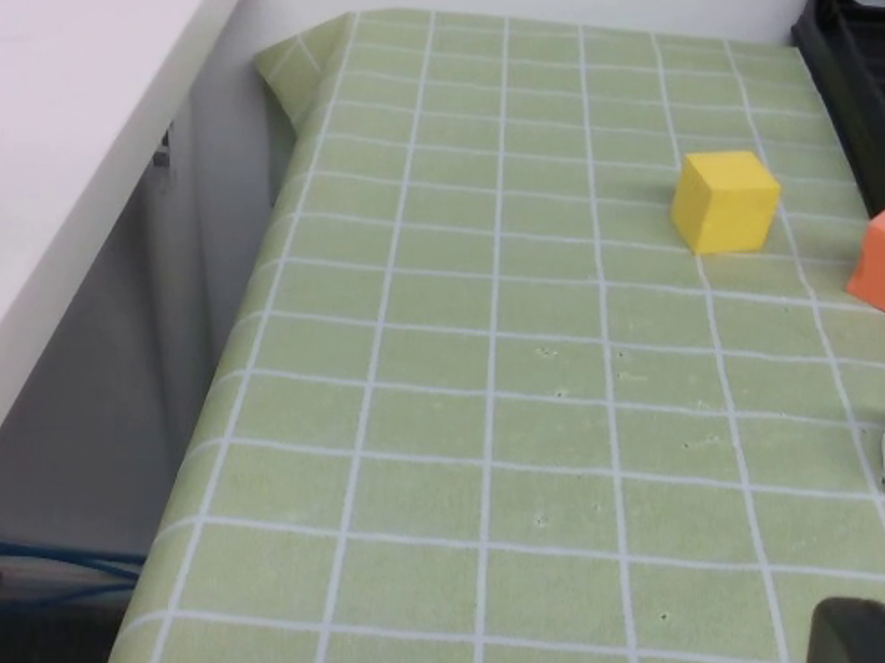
Input: Judging by the image, how wide do you think the yellow cube is? Roughly is fine. Tell me briefly.
Output: For the yellow cube, the width is 5 cm.
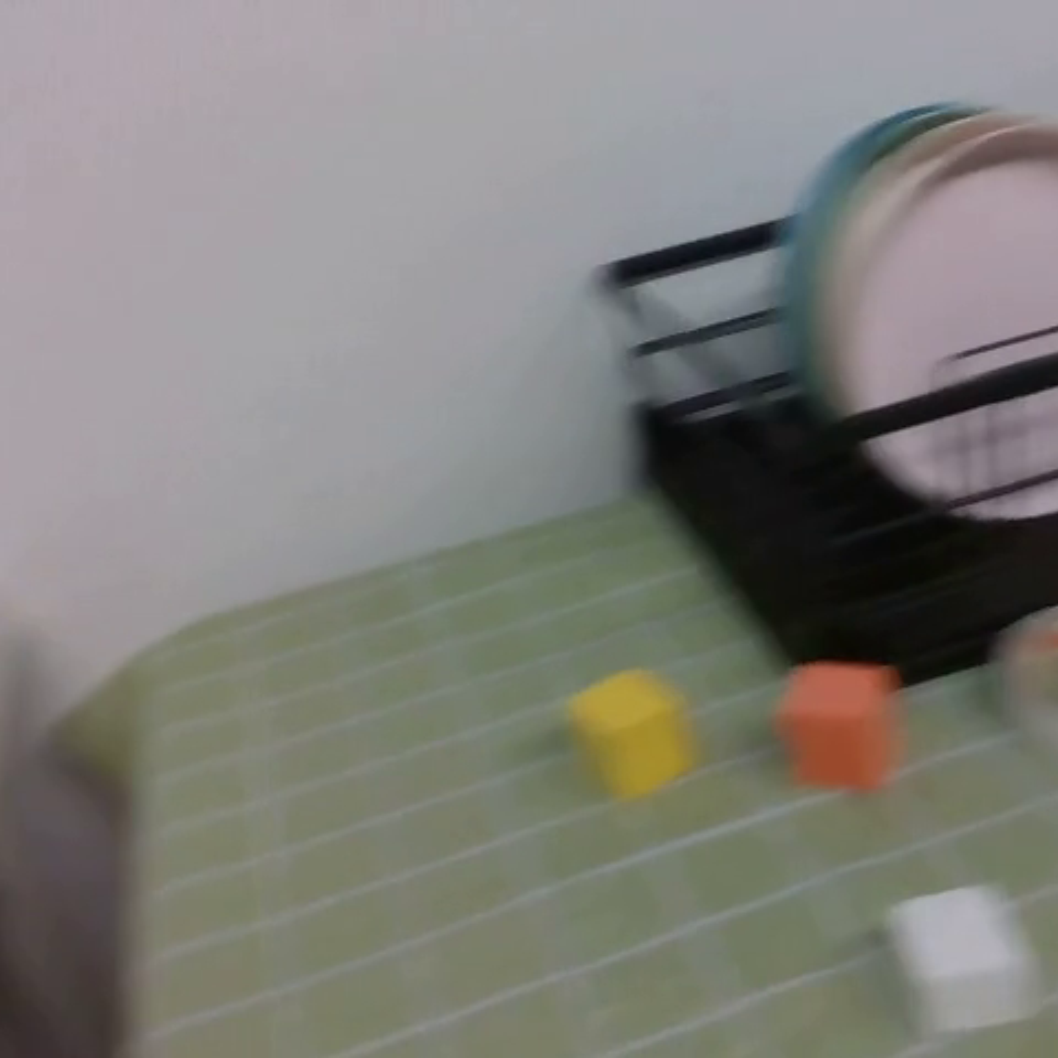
Input: Judging by the image, how wide do you think the orange cube located at x=836, y=721 is? Roughly is fine. Tell me briefly.
Output: For the orange cube located at x=836, y=721, the width is 5 cm.
